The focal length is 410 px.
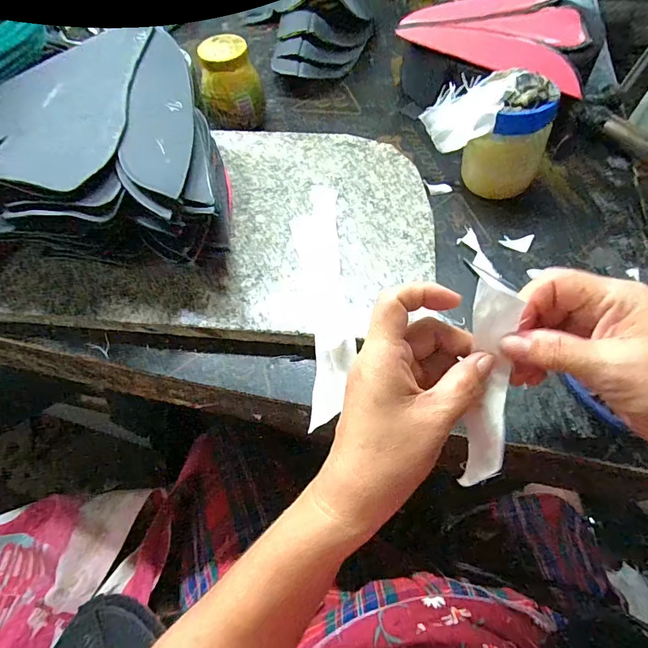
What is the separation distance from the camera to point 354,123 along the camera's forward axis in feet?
1.72

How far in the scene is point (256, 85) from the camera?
18.84 inches

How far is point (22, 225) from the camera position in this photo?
0.33m

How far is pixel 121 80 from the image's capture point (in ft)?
1.23

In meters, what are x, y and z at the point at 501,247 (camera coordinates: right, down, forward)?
(0.173, -0.075, 0.399)

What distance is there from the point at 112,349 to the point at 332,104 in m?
0.41

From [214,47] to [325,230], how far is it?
25.5 centimetres

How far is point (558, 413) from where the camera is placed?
310 millimetres

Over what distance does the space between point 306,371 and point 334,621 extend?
0.667 feet

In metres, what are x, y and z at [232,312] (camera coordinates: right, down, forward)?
(-0.079, -0.010, 0.354)

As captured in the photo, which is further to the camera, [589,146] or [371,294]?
[589,146]

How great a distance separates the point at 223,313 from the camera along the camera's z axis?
354mm

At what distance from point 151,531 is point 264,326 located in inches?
12.43

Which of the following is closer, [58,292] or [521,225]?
[58,292]

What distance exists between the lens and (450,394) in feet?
0.71

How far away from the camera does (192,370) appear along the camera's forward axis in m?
0.35

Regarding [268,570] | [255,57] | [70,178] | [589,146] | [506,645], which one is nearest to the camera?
[268,570]

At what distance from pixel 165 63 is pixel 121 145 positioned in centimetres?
11.1

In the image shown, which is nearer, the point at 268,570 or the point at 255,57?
the point at 268,570

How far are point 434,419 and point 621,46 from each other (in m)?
2.81

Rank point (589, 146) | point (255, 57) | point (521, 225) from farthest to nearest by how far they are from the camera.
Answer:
point (255, 57)
point (589, 146)
point (521, 225)

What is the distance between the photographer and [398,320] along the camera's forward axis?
0.22 m

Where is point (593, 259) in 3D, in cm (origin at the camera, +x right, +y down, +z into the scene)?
(25.2, -6.0, 38.4)
